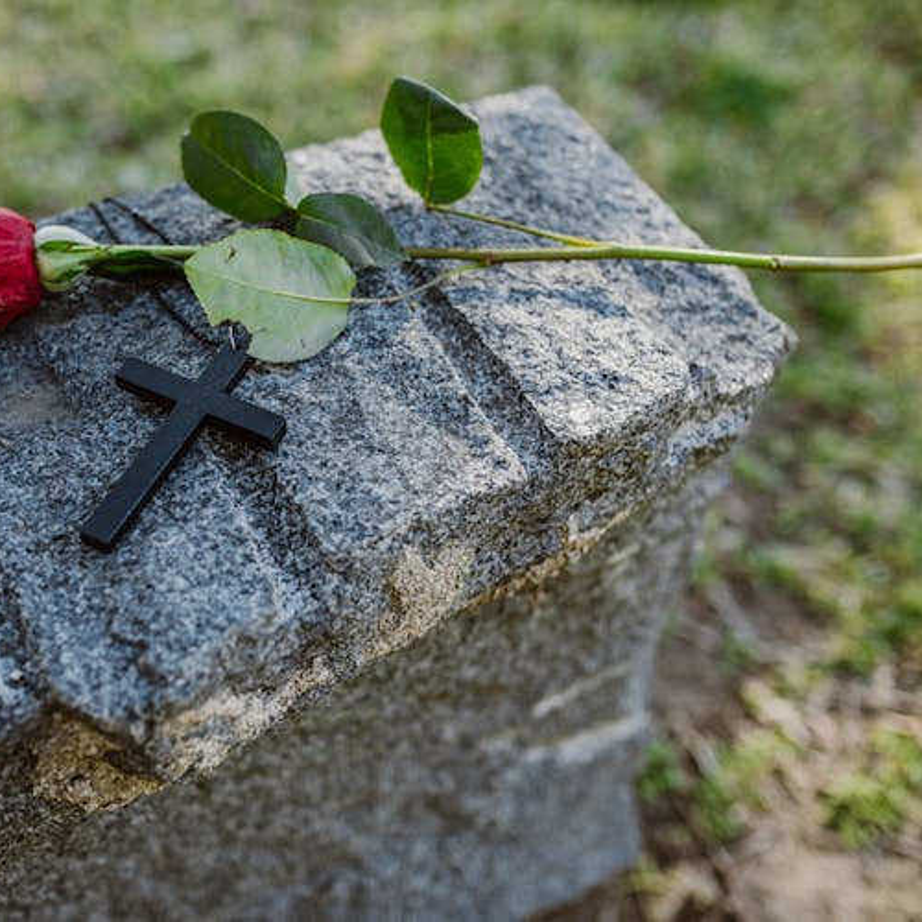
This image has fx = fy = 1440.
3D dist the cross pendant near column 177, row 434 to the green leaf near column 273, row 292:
5.9 centimeters
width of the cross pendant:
5.7 centimeters
